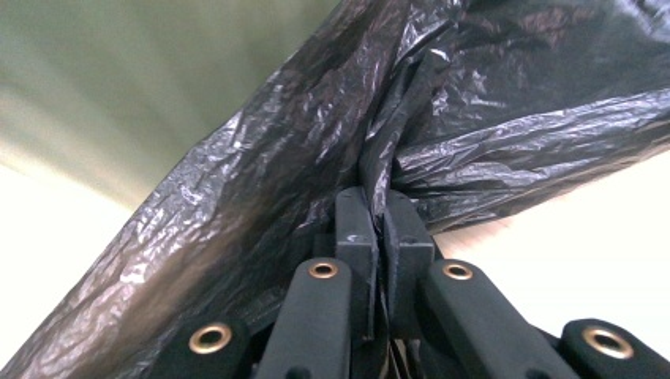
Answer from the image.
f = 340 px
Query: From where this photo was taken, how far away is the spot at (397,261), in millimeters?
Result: Approximately 77 mm
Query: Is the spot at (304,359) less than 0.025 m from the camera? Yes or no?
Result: No
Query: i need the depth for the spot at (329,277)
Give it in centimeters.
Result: Approximately 6.8 cm
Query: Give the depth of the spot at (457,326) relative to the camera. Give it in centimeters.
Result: Approximately 5.7 cm
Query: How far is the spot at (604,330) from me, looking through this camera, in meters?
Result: Approximately 0.056 m
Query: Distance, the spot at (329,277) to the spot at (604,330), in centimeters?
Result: Approximately 4.7 cm
